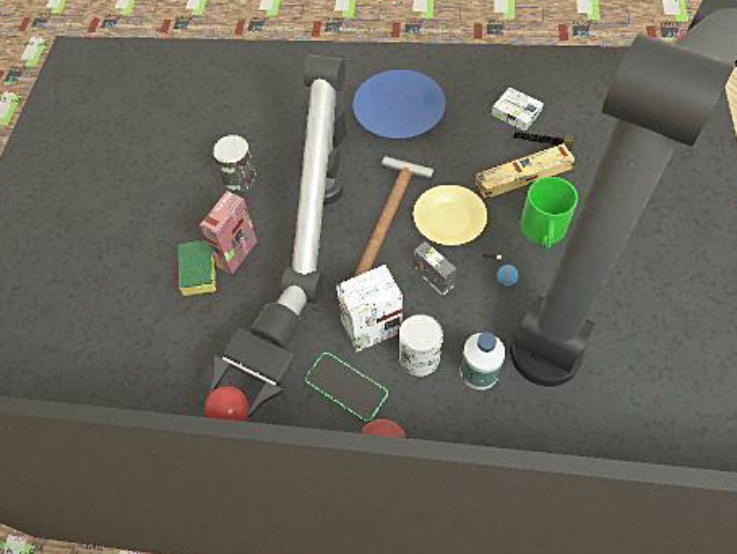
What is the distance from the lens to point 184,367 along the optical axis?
1331 millimetres

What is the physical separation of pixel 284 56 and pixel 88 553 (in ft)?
4.672

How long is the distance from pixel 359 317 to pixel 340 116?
0.511 m

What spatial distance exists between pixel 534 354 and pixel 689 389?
279 mm

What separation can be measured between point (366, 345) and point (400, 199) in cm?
33.5

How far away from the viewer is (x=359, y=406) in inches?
50.31

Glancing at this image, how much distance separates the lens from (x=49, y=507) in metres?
1.442

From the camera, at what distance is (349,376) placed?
1.306m

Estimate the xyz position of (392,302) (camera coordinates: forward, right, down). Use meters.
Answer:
(1.229, 0.039, 0.044)

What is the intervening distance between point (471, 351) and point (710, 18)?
1.981 ft

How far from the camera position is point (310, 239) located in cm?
129.2

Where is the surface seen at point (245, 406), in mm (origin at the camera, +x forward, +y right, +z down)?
(1164, -202, 212)

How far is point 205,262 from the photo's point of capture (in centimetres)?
140.0

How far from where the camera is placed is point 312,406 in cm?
128.9

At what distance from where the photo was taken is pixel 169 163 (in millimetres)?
1574

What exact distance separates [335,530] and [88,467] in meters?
0.447

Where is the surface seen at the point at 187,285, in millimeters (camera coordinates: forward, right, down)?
(1376, -357, 16)

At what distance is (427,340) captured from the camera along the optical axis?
4.021 feet
